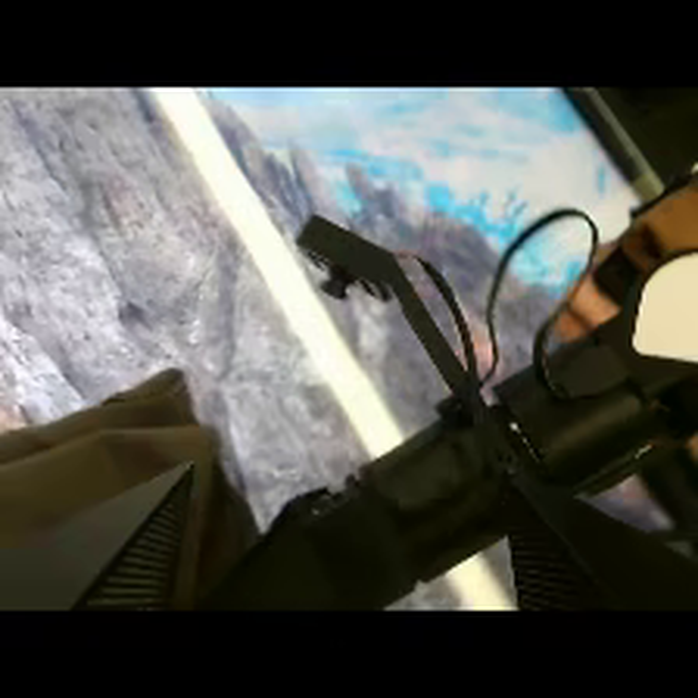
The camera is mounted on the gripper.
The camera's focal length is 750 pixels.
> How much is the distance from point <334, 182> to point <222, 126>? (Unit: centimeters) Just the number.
8
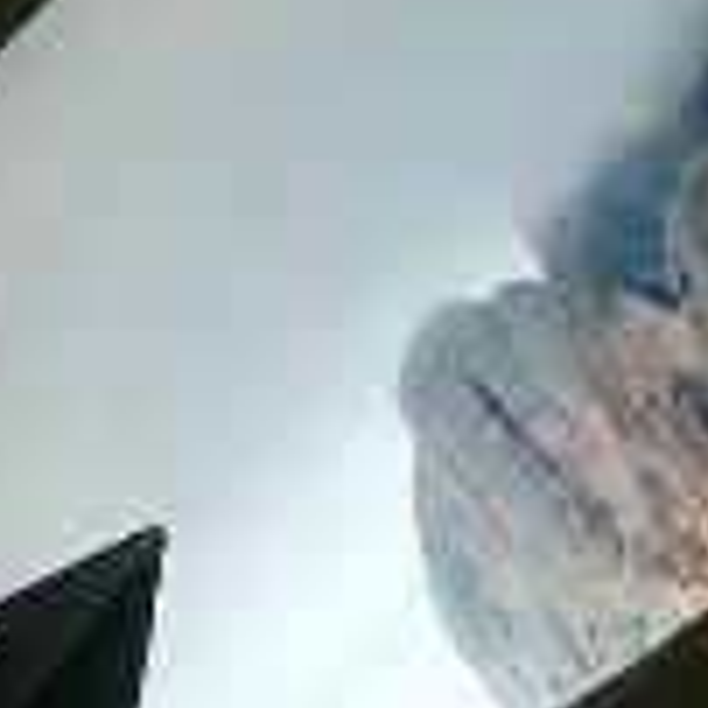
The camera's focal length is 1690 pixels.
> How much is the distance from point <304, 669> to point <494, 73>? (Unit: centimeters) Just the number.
25
